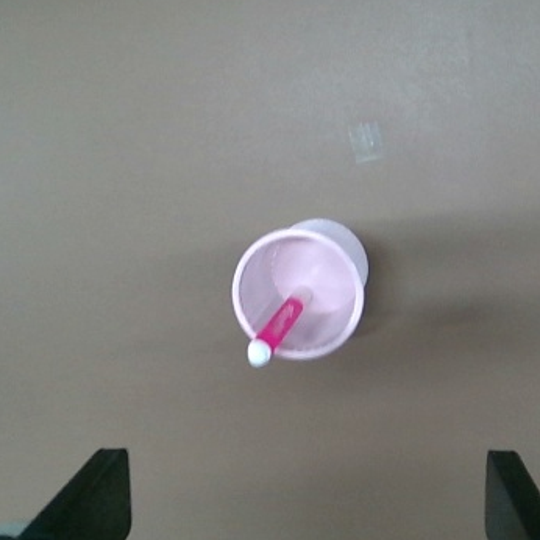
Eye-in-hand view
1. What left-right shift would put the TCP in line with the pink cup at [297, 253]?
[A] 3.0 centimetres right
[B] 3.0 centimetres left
B
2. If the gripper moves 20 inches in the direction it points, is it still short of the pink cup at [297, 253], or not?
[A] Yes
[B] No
B
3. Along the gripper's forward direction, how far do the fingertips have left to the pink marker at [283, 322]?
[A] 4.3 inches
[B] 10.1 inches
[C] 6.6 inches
B
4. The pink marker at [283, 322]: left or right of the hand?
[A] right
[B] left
B
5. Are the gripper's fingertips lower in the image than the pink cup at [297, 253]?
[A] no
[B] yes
B
